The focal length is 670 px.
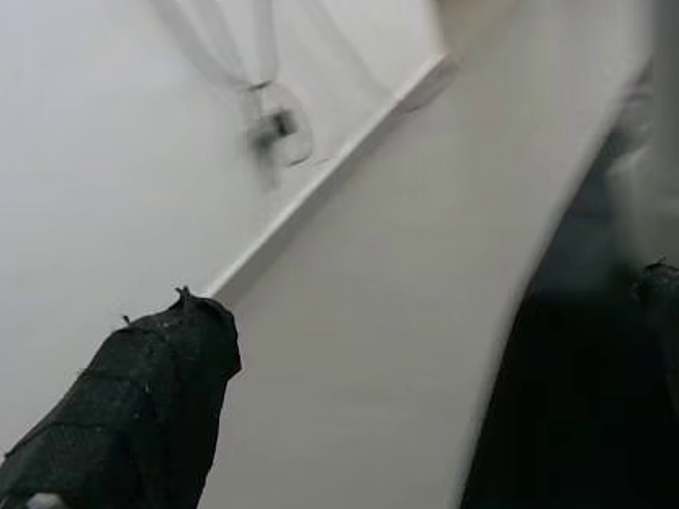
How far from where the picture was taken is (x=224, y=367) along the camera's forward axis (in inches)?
3.75

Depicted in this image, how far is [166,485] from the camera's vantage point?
0.258ft

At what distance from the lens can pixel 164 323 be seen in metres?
0.09

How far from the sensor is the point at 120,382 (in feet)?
0.25

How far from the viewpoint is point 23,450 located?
72 mm

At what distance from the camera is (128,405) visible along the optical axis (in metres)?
0.07

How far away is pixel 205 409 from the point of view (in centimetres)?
8.6

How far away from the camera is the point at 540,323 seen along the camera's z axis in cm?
22.4
